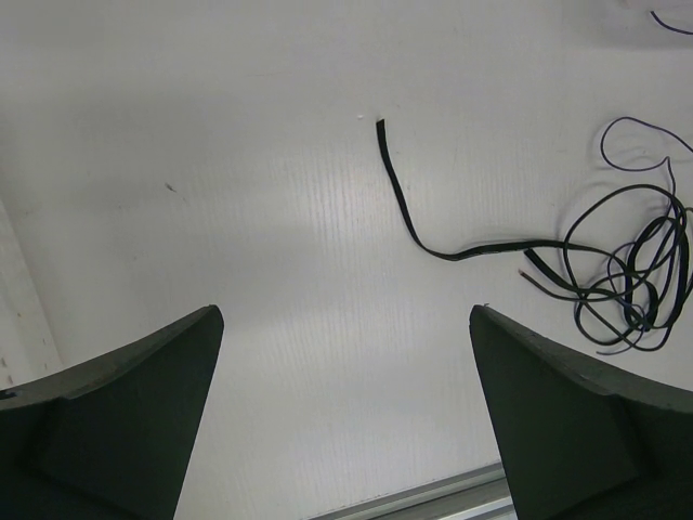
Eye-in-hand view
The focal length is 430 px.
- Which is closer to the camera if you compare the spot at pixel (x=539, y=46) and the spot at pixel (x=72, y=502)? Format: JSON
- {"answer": "spot at pixel (x=72, y=502)"}
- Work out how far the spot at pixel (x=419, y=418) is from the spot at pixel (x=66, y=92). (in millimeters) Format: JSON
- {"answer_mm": 335}
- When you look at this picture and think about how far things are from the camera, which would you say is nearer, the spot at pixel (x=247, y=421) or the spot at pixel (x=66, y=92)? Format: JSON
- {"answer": "spot at pixel (x=66, y=92)"}
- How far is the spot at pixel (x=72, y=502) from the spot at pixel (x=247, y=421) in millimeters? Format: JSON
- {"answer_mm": 250}
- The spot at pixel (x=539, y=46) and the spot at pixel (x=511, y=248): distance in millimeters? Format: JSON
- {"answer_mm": 154}
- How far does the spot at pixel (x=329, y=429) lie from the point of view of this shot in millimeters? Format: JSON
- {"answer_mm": 330}
